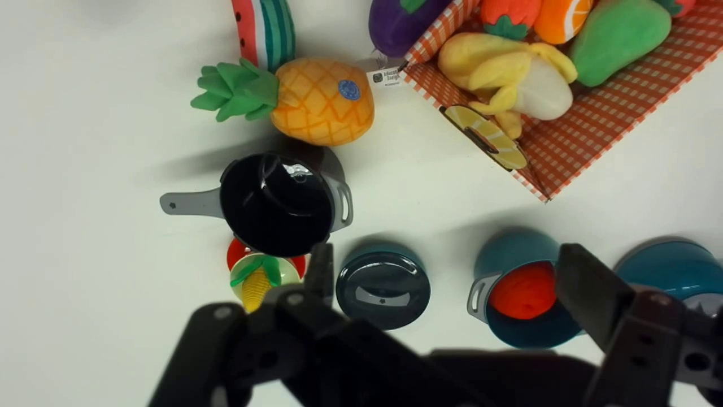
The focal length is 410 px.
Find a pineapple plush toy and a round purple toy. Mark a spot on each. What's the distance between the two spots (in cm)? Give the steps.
Pineapple plush toy: pixel (314, 99), depth ~ 35.2 cm
Round purple toy: pixel (400, 17), depth ~ 36.0 cm
Gap in the image plane ~ 10.3 cm
Depth gap = 36.0 - 35.2 = 0.8 cm
Total distance = sqrt(gap in the image plane**2 + depth gap**2) = sqrt(10.3**2 + 0.8**2) = 10.3 cm
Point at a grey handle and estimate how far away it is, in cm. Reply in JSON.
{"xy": [199, 204], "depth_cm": 42.4}
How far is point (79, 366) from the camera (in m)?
0.61
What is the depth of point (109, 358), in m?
0.60
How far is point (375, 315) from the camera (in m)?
0.51
